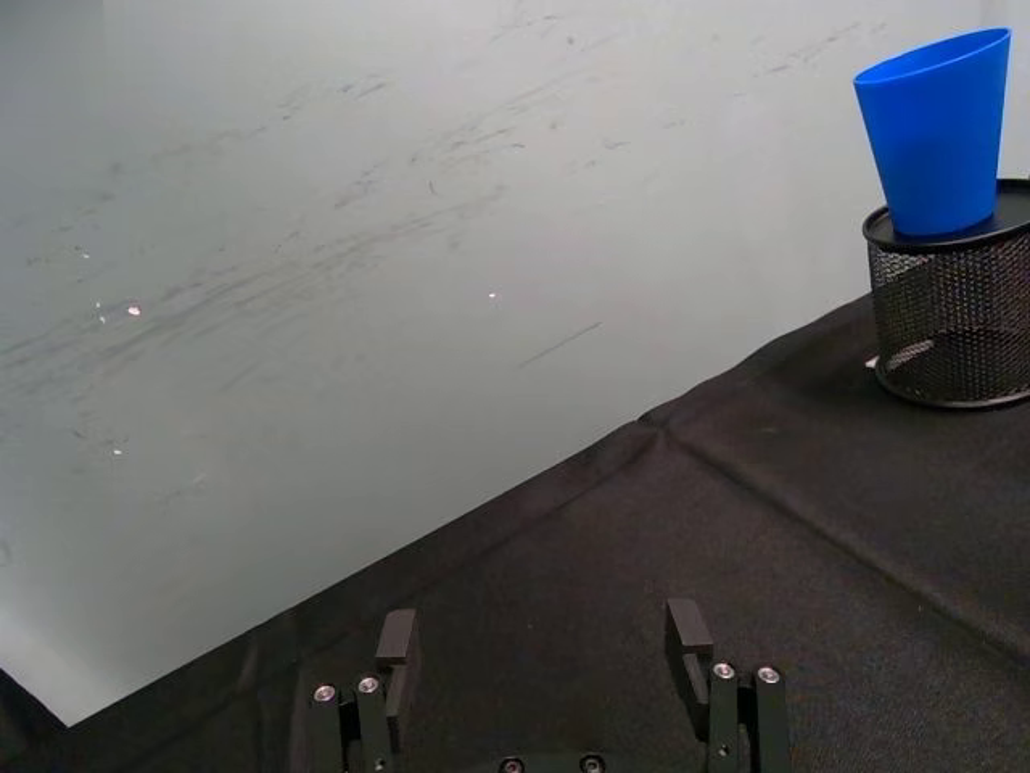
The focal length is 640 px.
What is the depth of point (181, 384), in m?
0.622
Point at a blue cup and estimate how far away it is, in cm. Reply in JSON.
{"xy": [931, 103], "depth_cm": 28.5}
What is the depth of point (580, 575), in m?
0.340
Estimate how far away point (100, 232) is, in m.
0.561
